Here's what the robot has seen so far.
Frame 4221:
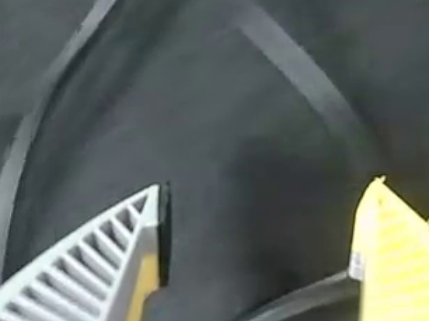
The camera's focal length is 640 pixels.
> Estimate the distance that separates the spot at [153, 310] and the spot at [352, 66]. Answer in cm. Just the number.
7.3
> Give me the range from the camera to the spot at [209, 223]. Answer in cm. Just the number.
15.0
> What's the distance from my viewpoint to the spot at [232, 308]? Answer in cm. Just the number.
14.8
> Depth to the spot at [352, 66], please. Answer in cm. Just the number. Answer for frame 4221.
14.3
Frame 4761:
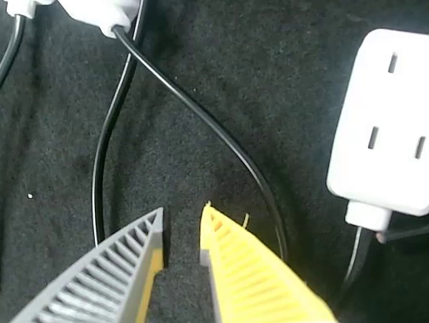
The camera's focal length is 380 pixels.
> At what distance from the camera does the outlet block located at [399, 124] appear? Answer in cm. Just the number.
10.9
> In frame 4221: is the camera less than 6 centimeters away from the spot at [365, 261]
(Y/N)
N.
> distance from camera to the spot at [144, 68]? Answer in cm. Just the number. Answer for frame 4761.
15.4
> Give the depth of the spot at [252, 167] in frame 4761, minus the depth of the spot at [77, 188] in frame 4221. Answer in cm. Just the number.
-2.1
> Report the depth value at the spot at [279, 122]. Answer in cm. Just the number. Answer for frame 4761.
14.0
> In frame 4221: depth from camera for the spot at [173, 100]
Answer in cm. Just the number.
15.3
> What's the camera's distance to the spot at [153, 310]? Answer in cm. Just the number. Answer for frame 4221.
15.2
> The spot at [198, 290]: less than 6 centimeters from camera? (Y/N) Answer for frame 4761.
N.
